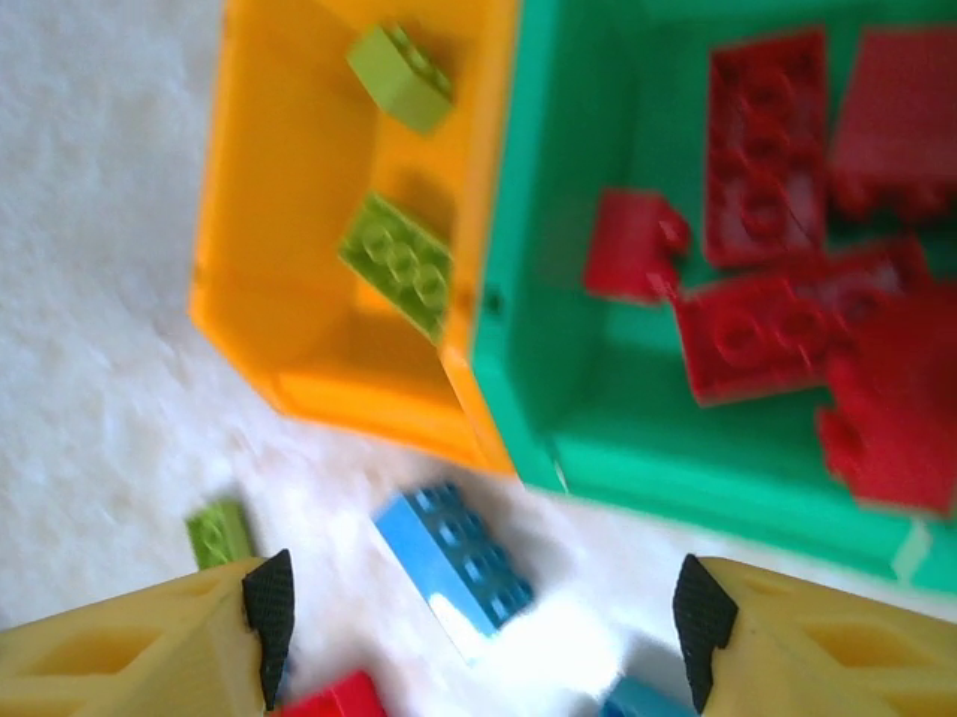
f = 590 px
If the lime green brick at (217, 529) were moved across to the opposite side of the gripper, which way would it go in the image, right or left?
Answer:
right
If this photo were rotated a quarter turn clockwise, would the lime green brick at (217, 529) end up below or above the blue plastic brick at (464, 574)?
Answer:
above
